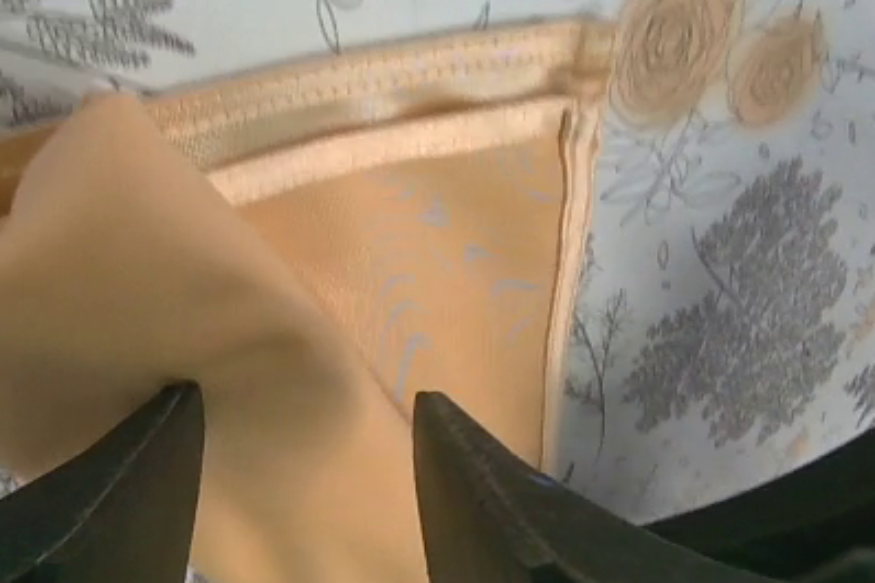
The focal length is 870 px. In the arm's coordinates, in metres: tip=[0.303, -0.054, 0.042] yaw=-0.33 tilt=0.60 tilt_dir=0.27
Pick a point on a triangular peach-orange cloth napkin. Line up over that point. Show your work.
Triangular peach-orange cloth napkin: pixel (330, 240)
Spot straight below the gripper: (280, 383)
Error right in the picture ≈ 0.019 m
Error up in the picture ≈ 0.017 m
Picture right, in the arm's axes = (cos(yaw), sin(yaw)) = (cos(-0.33), sin(-0.33)) = (0.946, -0.324)
Picture up, in the arm's axes = (-sin(yaw), cos(yaw)) = (0.324, 0.946)
Move = error right × picture right + error up × picture up = 0.019 × (0.946, -0.324) + 0.017 × (0.324, 0.946) = (0.023, 0.010) m
New position = tip + move = (0.303, -0.054) + (0.023, 0.010) = (0.326, -0.044) m
Length of the move = √(0.023² + 0.010²) = 0.025 m
Lined up to begin with (within 0.02 m)? 0.025 ≥ 0.02, so no
